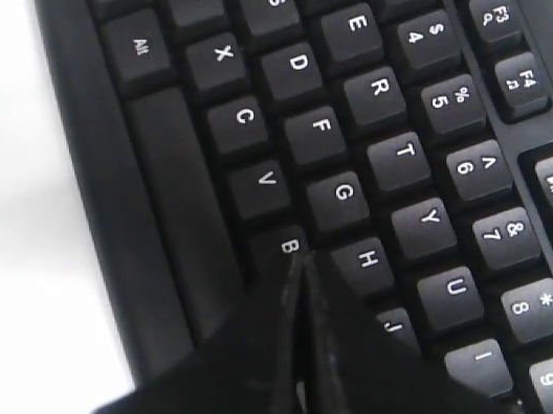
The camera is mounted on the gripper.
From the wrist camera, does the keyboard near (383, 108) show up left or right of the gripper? right
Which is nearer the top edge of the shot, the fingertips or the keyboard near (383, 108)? the keyboard near (383, 108)
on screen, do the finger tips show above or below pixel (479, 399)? above
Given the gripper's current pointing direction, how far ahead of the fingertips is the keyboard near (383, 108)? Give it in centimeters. 3.6cm
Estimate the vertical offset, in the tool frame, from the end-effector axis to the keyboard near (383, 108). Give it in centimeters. up by 4.1cm
